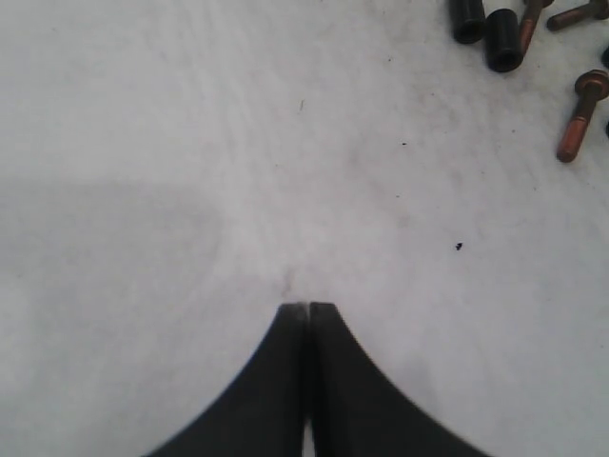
The image puts the point at 571,172 at a depth of 25.9 cm.
The image puts the point at 441,218 at a depth of 20.9 cm.
The image puts the bolt @ 579,116 at a depth of 27.3 cm.
The image puts the point at 74,258 at a depth of 14.6 cm.
The image puts the point at 49,29 at a depth of 18.0 cm.
